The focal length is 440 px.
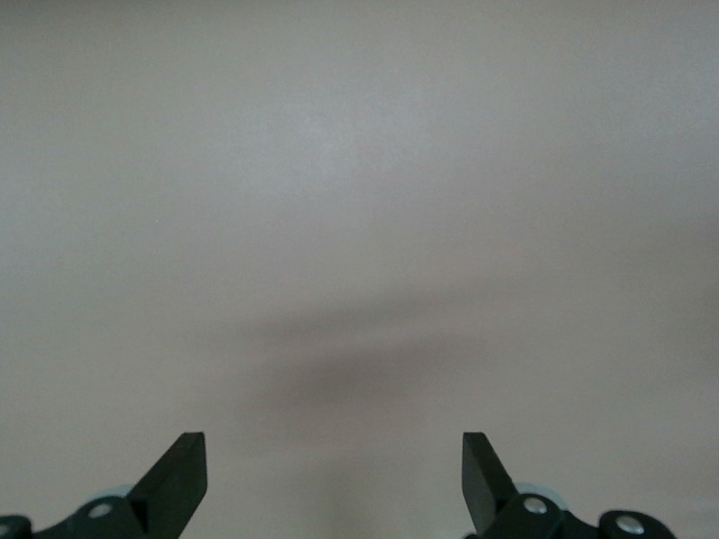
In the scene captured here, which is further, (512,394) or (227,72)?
(512,394)

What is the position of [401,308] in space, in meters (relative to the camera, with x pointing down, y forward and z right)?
(0.045, 0.585, 0.052)

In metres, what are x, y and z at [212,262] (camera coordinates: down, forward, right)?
(-0.016, 0.569, -0.196)

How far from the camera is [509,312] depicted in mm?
589

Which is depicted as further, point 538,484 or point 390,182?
point 538,484

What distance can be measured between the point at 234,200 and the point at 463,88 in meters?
0.322

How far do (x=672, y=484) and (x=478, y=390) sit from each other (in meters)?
0.331

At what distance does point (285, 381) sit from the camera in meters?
0.596

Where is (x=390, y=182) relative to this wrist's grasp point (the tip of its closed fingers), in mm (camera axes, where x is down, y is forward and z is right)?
(-180, 394, 45)

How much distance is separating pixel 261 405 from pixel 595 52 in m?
0.634

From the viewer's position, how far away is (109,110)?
537mm

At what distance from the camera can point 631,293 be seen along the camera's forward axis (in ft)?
1.931

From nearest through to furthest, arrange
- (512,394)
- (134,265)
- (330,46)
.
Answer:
(330,46)
(134,265)
(512,394)

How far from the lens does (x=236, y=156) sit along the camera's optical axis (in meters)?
0.549

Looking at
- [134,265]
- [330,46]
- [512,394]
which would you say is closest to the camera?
[330,46]

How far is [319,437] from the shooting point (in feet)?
2.004

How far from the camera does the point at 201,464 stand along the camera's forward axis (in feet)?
0.484

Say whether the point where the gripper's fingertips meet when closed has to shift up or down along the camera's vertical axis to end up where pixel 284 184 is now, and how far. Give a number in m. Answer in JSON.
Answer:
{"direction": "up", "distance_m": 0.177}

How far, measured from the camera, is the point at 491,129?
0.551m

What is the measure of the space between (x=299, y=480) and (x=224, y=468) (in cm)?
10.8

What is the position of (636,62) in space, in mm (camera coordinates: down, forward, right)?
(-266, 541, 343)

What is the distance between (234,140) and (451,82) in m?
0.281

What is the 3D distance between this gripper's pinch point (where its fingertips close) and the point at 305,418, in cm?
46.8

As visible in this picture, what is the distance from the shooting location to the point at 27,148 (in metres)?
0.541

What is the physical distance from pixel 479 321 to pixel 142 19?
0.569m

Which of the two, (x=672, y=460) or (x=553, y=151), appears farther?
(x=672, y=460)

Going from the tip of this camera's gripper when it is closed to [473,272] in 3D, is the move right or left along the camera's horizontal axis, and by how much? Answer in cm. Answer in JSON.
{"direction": "right", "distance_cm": 15.7}
